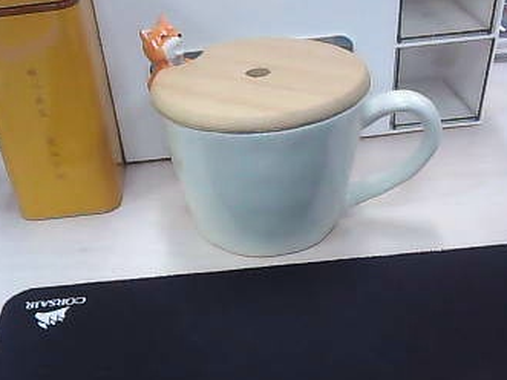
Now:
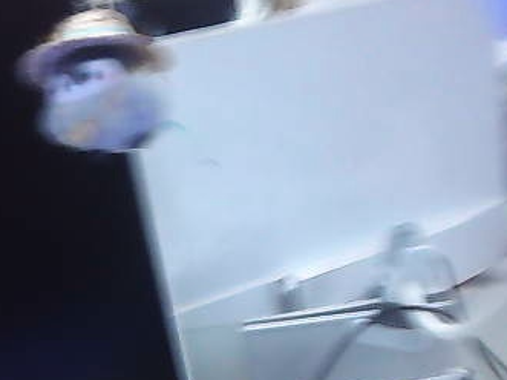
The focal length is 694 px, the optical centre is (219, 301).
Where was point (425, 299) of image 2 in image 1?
out of view
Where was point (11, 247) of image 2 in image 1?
out of view
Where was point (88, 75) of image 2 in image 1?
out of view
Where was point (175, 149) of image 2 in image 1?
out of view
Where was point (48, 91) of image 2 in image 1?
out of view
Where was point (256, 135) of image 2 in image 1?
out of view
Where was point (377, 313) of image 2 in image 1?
out of view
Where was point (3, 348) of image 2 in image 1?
out of view
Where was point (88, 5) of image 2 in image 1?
out of view
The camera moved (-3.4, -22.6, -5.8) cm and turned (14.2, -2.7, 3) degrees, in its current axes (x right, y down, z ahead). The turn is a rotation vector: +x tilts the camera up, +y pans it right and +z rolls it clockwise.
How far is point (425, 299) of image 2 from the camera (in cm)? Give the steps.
Match in image 1: out of view, so can't triangulate
Depth by eye ≈ 58.5 cm
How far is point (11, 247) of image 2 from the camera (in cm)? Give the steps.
Match in image 1: out of view, so can't triangulate
Depth by eye ≈ 43.0 cm
